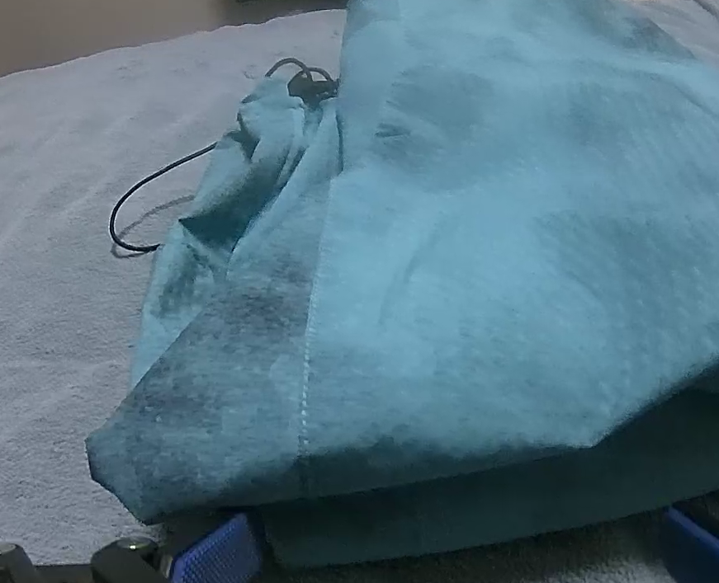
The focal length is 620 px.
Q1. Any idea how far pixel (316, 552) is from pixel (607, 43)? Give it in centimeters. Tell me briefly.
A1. Approximately 36.5 cm.

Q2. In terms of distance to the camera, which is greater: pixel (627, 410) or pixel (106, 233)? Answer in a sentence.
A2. Pixel (106, 233) is further.

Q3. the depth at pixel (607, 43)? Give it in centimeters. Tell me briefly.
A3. 36.5 cm.

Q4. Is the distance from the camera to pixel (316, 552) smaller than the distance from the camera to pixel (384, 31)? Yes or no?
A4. Yes

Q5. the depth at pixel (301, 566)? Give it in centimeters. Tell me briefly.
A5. Looks like 16.0 cm.

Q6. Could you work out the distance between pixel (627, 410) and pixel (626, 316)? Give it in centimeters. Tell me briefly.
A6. roughly 2.9 cm

